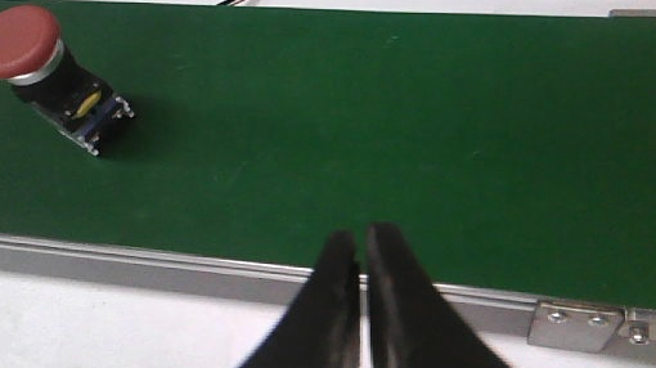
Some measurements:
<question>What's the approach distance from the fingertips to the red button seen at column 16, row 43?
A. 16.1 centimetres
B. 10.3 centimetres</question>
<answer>A</answer>
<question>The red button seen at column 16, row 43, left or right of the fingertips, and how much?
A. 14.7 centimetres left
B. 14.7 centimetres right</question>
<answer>A</answer>
